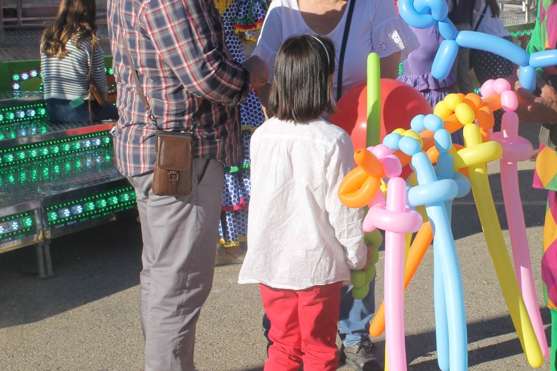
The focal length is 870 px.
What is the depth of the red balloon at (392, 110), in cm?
286.9
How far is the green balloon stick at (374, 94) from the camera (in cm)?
266.6
